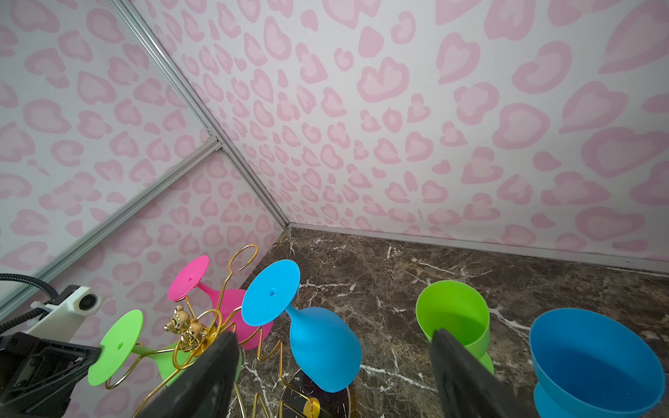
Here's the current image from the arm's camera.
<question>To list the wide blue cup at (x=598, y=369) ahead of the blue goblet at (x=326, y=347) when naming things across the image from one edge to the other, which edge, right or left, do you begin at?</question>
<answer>right</answer>
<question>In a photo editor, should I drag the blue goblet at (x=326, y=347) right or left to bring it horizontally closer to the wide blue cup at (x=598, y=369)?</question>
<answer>right</answer>
